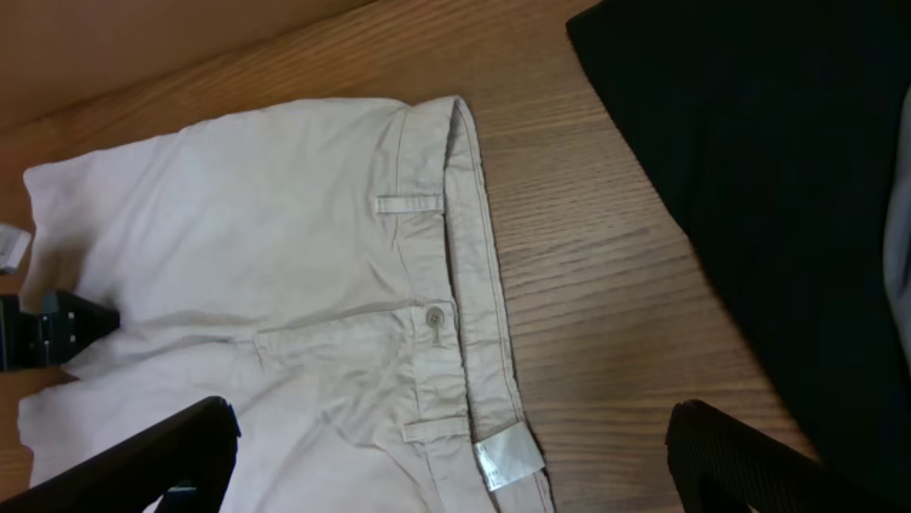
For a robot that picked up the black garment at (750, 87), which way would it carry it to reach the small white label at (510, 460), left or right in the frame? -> left
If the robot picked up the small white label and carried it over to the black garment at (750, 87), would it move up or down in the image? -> up
